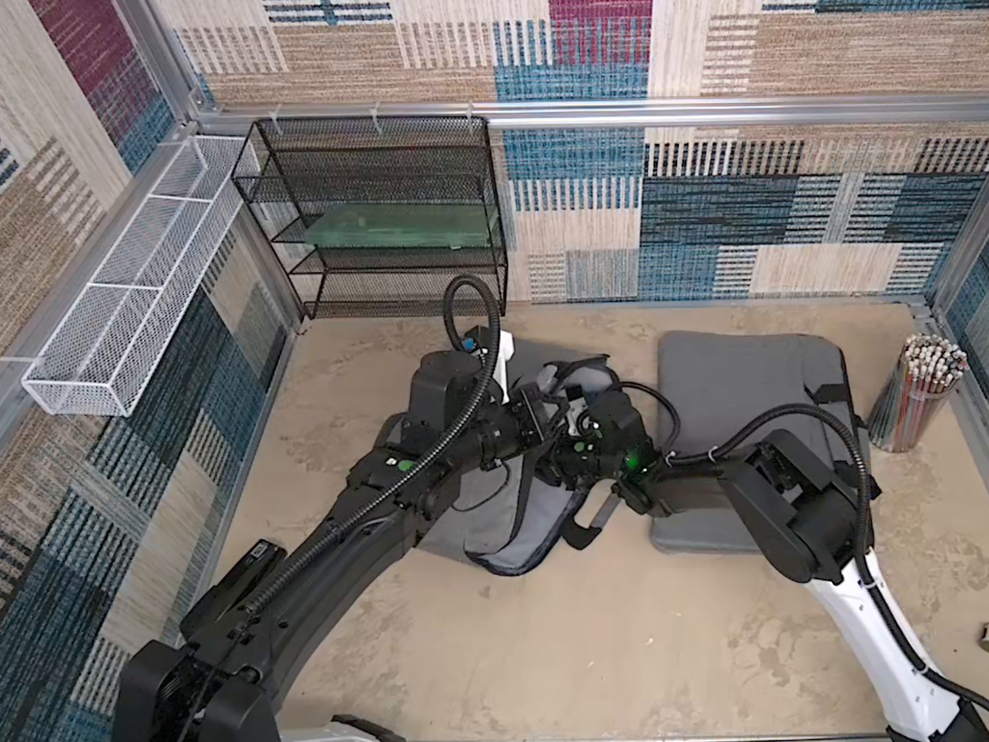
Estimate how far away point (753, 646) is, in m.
0.857
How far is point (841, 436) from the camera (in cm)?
59.7
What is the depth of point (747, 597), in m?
0.894
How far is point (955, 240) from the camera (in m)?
1.171
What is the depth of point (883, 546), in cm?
94.3
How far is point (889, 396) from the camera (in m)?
0.982
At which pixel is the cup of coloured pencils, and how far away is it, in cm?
(929, 367), 89.9 cm
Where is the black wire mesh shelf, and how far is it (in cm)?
(360, 210), 103.3 cm
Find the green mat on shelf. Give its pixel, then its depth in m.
(338, 226), 1.004 m
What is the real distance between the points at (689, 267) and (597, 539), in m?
0.533
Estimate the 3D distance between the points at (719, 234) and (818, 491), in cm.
62.0
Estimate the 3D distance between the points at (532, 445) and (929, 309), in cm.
89.6
